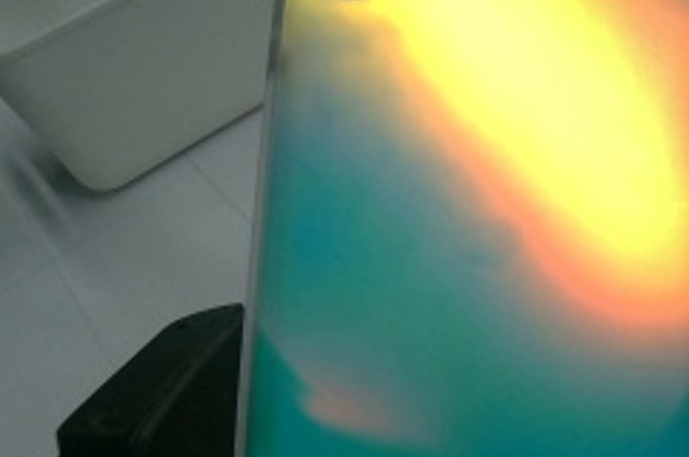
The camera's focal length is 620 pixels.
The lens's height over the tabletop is 21.7 cm.
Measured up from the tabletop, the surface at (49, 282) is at 0.0 cm.
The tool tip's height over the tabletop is 12.2 cm.
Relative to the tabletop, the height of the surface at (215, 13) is 7.1 cm.
